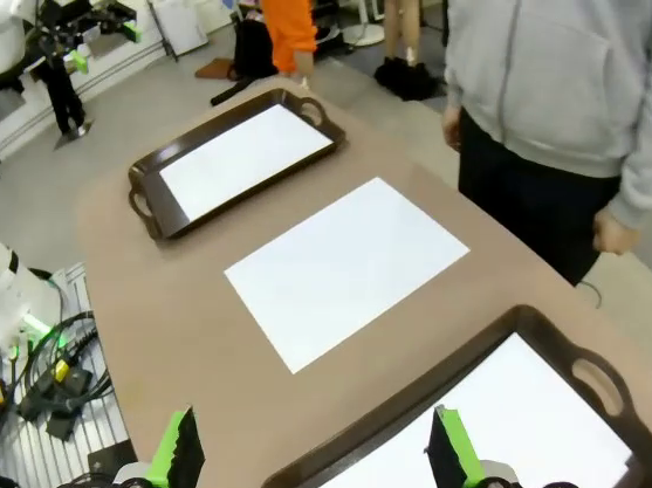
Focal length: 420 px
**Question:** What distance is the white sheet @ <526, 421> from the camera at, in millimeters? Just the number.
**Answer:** 412

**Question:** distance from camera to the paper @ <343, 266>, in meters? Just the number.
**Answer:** 0.589

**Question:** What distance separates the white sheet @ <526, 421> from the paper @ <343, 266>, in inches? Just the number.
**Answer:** 12.5

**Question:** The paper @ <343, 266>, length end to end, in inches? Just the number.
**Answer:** 11.5

